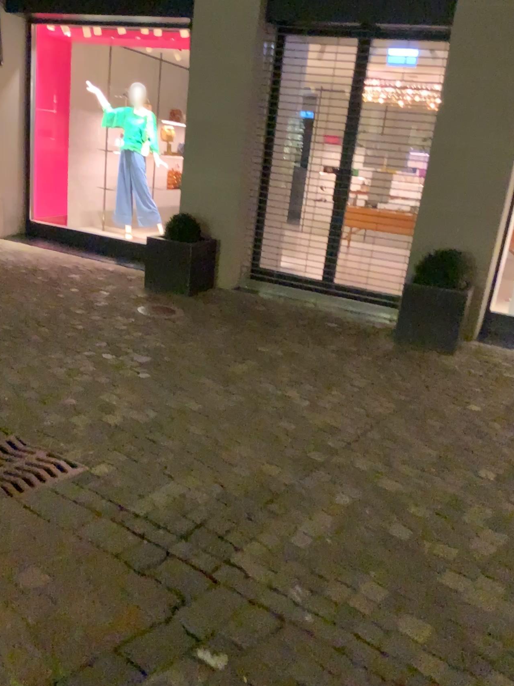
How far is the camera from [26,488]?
260 cm

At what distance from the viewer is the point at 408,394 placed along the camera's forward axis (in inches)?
162

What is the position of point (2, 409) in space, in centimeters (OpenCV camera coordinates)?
(-131, 34, 330)

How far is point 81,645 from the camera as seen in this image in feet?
5.90

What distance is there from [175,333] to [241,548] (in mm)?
2556

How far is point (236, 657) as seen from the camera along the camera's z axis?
1.83 m

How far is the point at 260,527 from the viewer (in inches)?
98.9

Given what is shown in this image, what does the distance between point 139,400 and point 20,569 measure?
155 centimetres

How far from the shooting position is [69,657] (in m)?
1.75

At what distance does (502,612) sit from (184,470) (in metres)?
1.41

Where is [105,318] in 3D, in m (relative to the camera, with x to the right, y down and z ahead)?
(-1.16, -0.19, 4.91)

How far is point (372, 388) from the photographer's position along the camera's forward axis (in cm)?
415

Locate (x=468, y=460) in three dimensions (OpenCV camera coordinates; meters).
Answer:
(1.08, 0.60, 3.27)

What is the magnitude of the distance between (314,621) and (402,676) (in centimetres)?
31

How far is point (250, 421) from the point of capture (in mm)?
3471

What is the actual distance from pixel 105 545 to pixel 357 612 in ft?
2.95

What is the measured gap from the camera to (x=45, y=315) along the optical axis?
4830mm

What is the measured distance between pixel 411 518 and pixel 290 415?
108cm
